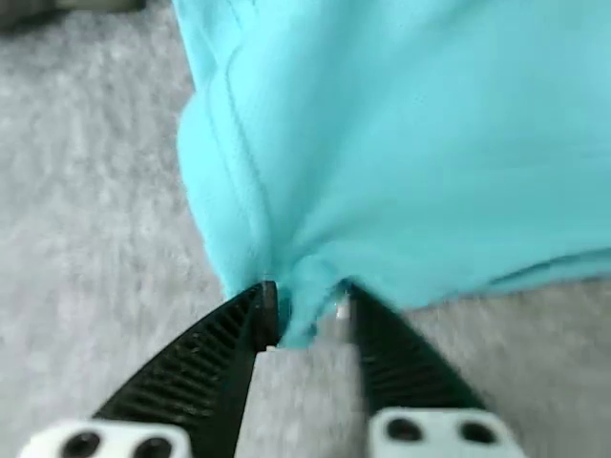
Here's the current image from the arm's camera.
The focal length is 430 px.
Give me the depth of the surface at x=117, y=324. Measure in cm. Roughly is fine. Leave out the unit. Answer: 16
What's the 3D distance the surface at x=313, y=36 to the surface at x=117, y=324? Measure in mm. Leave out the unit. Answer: 121
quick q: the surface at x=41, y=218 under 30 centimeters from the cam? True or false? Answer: true
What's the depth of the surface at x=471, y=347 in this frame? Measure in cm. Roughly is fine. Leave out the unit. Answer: 16
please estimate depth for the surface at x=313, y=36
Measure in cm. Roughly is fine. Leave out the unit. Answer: 12
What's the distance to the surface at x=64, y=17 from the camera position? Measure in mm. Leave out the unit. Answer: 140
